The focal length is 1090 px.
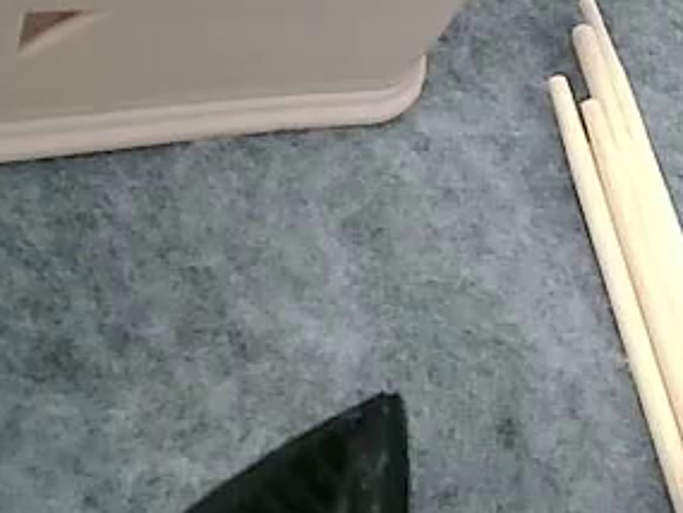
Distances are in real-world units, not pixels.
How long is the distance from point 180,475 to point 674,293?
0.340ft

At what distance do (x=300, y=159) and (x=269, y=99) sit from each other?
0.01m

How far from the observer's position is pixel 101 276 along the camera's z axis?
187mm

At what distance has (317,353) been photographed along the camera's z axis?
0.19m

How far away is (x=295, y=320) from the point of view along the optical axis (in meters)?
0.19

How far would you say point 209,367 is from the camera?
18.6cm

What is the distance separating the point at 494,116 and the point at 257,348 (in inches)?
2.82

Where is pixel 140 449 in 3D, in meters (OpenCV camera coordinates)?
(-0.032, 0.030, 0.178)

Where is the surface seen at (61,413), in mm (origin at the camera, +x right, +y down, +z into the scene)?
(-43, 24, 177)

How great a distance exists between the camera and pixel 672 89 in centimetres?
24.1

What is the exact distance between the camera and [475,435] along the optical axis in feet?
0.64

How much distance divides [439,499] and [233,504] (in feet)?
0.28

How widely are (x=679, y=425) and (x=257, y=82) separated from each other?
0.10 metres

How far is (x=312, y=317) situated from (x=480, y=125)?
0.184 feet

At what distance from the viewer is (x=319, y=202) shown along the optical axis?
0.20 meters

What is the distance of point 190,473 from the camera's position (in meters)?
0.18

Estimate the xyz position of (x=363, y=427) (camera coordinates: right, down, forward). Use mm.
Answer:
(2, 19, 122)

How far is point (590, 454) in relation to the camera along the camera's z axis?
0.656 ft
